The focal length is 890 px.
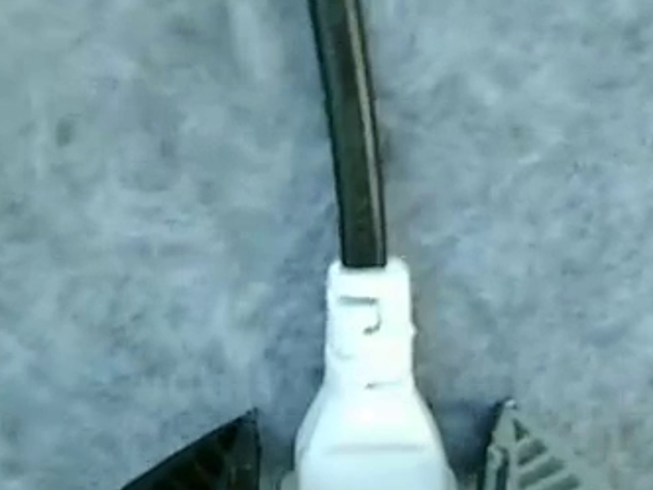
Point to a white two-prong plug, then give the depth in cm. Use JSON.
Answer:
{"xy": [366, 449], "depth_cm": 10.7}

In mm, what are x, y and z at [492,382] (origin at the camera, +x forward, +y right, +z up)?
(117, 22, -18)

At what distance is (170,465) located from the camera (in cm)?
10.9

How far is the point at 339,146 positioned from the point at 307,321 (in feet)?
0.080

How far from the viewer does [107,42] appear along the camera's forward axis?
0.323 ft

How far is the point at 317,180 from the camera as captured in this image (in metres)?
0.105

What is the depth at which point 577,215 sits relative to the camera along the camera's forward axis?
4.27 inches

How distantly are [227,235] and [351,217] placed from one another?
1.6 cm

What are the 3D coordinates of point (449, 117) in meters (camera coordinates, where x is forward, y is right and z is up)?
(0.103, 0.014, 0.014)

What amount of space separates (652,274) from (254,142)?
0.052 meters

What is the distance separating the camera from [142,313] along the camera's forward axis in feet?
0.363

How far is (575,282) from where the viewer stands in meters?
0.112

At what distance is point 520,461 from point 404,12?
55 millimetres

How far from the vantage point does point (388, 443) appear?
10.7cm

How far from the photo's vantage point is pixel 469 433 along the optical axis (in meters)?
0.119
